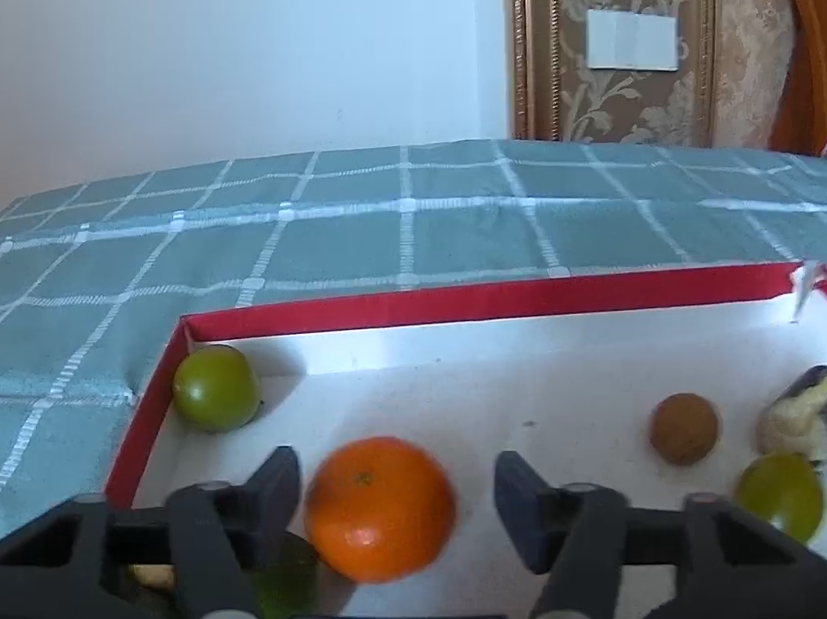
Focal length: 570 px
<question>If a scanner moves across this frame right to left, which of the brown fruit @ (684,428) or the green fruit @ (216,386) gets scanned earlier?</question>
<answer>the brown fruit</answer>
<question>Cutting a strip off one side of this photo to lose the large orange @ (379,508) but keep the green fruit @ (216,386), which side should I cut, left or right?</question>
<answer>right</answer>
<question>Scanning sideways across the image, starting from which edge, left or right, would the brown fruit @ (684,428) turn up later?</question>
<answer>left</answer>
